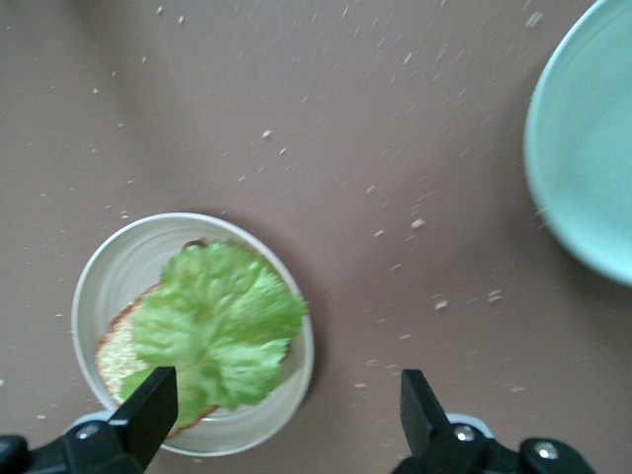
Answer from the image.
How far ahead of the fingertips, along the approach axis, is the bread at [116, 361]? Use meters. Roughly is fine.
0.14
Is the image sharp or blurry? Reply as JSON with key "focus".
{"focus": "blurry"}
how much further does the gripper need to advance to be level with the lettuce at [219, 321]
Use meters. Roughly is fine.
0.10
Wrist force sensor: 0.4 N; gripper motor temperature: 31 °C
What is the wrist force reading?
The wrist force sensor reads 0.4 N.
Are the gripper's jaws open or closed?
Open
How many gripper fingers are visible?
Two gripper fingers are visible.
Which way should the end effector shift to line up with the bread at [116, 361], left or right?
left
